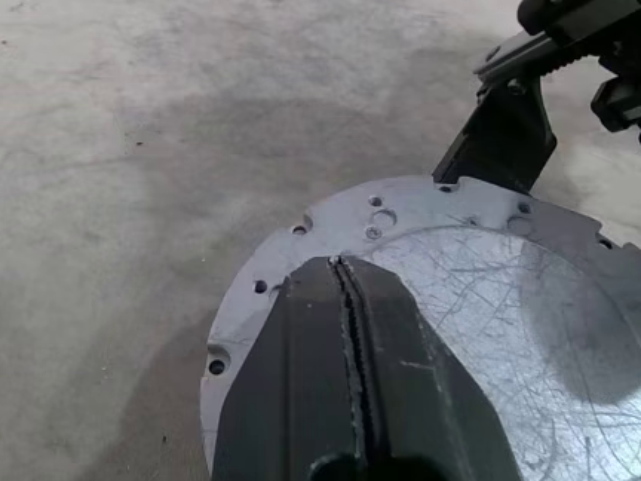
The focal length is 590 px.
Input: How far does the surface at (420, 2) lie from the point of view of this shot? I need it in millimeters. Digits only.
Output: 261
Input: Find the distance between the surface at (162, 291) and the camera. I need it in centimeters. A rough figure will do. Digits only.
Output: 15
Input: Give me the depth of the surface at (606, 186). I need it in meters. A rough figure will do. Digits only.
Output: 0.19
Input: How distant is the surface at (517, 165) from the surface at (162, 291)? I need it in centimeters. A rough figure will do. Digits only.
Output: 10
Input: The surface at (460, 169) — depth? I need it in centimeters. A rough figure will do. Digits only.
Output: 17
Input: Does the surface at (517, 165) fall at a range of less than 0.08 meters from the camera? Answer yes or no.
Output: No
